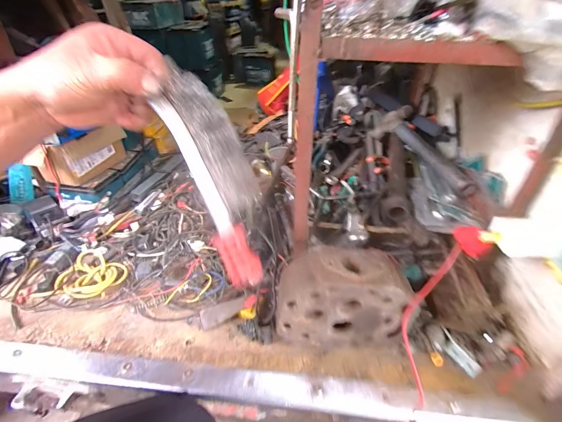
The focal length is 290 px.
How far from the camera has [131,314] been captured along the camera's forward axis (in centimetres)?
54.5

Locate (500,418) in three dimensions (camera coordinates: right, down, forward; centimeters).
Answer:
(31.7, 29.9, 42.4)

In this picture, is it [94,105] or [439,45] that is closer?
[94,105]

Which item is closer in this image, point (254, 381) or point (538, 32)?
point (538, 32)

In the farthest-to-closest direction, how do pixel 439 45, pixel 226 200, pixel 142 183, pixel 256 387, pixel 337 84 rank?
pixel 337 84
pixel 142 183
pixel 256 387
pixel 439 45
pixel 226 200

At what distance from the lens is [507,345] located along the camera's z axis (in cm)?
47.1

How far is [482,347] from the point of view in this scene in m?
0.486

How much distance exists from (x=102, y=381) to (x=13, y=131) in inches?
15.71

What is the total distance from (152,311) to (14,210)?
1.493 ft

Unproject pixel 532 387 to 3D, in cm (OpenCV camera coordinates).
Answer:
(38.1, 26.7, 44.6)

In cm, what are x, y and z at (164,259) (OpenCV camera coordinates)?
(-25.1, 10.5, 63.5)

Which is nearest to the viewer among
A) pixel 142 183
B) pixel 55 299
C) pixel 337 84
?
pixel 55 299

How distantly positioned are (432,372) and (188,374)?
0.385 meters

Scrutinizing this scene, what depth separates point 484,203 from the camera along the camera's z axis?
54.4 centimetres

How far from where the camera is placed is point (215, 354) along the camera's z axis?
48.8cm

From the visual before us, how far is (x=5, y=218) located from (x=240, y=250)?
0.742 m

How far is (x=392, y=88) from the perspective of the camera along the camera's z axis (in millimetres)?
991

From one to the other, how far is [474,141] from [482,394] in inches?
20.03

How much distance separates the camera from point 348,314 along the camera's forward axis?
0.446 meters

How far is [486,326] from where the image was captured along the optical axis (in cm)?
49.0

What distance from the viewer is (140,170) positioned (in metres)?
0.861

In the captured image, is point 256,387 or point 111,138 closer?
point 256,387

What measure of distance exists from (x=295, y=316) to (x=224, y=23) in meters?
2.062
